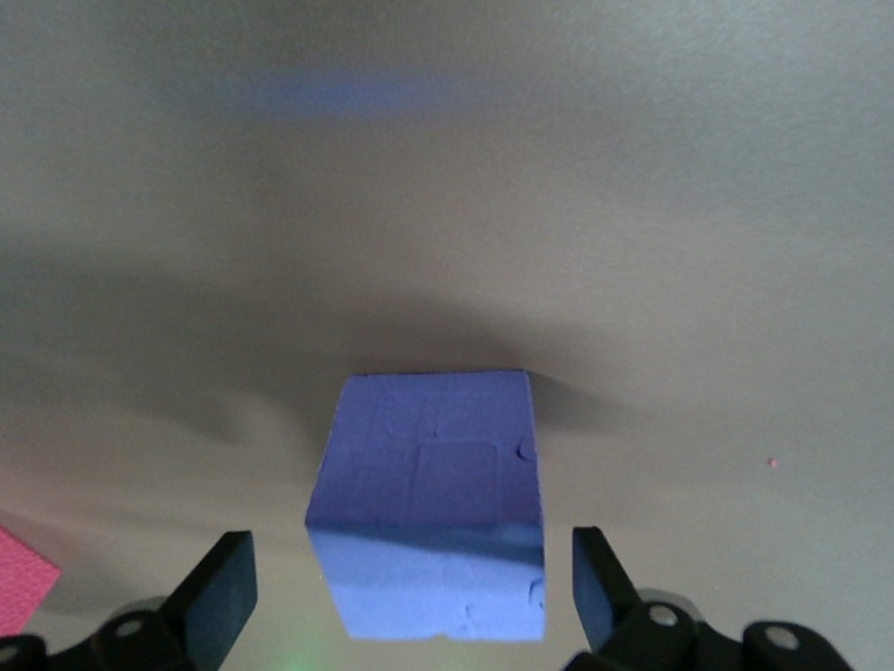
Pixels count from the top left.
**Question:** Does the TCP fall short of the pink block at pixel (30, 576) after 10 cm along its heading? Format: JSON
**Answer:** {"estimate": false}

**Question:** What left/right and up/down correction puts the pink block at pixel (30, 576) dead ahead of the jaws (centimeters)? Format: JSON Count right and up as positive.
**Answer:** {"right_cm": -18.3, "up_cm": -6.0}

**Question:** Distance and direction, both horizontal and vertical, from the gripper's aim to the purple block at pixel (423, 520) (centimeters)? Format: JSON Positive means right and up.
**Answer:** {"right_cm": 0.4, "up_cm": 2.0}

